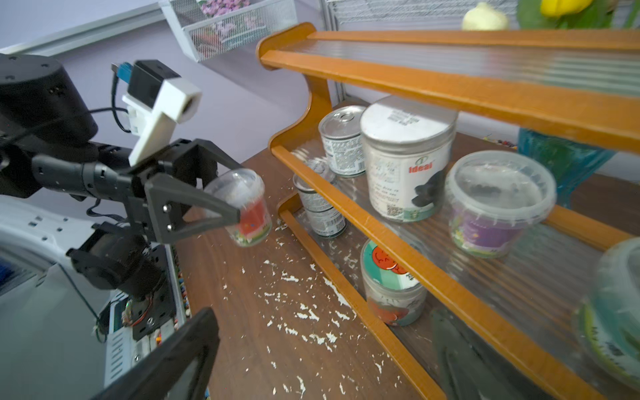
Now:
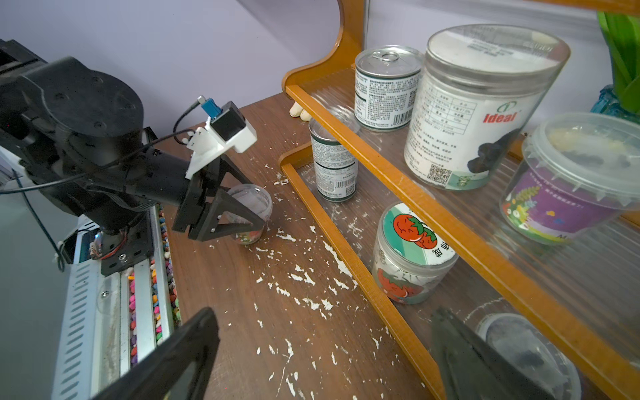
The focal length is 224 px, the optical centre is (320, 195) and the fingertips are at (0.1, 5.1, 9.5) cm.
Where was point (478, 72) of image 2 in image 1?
[392, 142]
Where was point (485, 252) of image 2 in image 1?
[434, 273]
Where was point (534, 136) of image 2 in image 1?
[449, 177]
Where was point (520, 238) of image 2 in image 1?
[466, 255]
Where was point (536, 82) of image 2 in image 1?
[438, 141]
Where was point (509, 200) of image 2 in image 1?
[450, 226]
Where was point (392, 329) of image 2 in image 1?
[389, 351]
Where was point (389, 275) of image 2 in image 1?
[377, 302]
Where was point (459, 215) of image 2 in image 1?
[416, 243]
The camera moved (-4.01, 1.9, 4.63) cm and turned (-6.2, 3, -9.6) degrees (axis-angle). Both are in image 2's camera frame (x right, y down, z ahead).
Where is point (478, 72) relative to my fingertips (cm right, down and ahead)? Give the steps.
Same point in image 1: (392, 142)
Lens distortion: small
Without the rotation = (392, 142) rotated by (6.2, -3, 9.6) degrees = (391, 129)
Shift in x = 391 - 478 = -87 px
Pixels from centre = 391 - 320 = 71 px
Depth = (focal length * move right - pixels from centre * move ahead) / shift = (224 * (-4.01) - 71 * 4.63) / (-87) = (-898.24 - 328.73) / (-87) = -1226.97 / (-87) = 14.1 cm
Right of the camera: about 9.9 cm
Down from the camera: about -7.2 cm
From the fingertips = (right, down, depth) - fingertips = (9.9, -7.2, 14.1) - (0.1, 5.1, 9.5) = (9.8, -12.3, 4.6) cm
Would closing now pinch that exact spot? no
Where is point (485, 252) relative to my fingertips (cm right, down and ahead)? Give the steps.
Same point in image 1: (434, 273)
Lens distortion: small
Without the rotation = (434, 273) rotated by (6.2, -3, 9.6) degrees = (404, 261)
Shift in x = 404 - 485 = -81 px
Pixels from centre = 404 - 320 = 84 px
Depth = (focal length * move right - pixels from centre * move ahead) / shift = (224 * (-4.01) - 84 * 4.63) / (-81) = (-898.24 - 388.92) / (-81) = -1287.16 / (-81) = 15.9 cm
Right of the camera: about 11.6 cm
Down from the camera: about 3.8 cm
From the fingertips = (right, down, depth) - fingertips = (11.6, 3.8, 15.9) - (0.1, 5.1, 9.5) = (11.5, -1.3, 6.4) cm
Would closing now pinch that exact spot? no
